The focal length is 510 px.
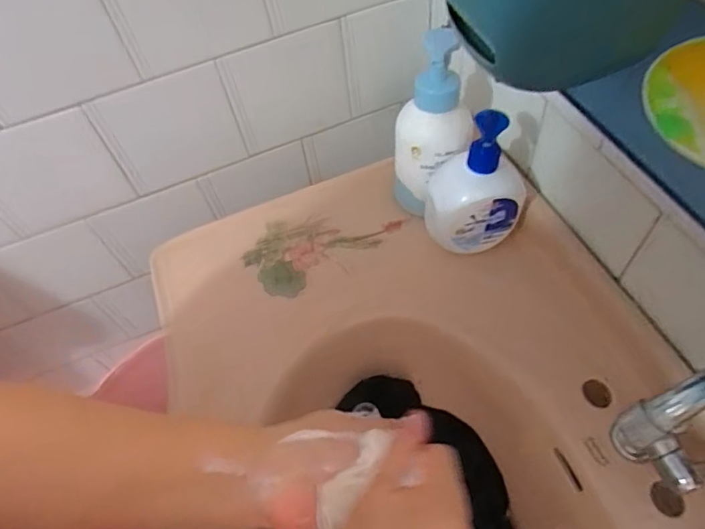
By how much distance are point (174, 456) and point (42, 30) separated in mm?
420

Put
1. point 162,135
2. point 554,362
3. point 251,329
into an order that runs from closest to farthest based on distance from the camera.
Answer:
point 554,362
point 251,329
point 162,135

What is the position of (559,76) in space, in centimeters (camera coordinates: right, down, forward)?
(10.9, -9.9, 26.8)

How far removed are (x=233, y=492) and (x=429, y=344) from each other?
280mm

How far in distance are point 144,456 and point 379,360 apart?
289 millimetres

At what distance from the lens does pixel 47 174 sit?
0.594m

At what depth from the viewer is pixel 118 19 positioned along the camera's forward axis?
503 mm

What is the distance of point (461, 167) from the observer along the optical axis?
50.4cm

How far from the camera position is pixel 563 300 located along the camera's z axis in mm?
506

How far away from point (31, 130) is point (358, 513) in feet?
1.677

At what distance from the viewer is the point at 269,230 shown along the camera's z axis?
1.991 ft

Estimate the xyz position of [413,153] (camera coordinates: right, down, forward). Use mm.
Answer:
(63, -116, 533)

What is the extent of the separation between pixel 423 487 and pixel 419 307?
239mm

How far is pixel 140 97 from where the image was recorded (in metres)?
0.566

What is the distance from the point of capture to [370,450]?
334 mm

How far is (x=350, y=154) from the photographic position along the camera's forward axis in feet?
2.428

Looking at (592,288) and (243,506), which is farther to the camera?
(592,288)

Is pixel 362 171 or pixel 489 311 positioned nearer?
pixel 489 311

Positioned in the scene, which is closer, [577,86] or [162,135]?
[577,86]

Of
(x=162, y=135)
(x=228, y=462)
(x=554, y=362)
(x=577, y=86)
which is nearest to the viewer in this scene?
(x=577, y=86)

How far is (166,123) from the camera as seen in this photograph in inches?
23.96

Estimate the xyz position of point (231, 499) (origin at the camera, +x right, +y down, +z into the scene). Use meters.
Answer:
(-0.073, 0.142, 0.308)

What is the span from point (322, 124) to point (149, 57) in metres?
0.237
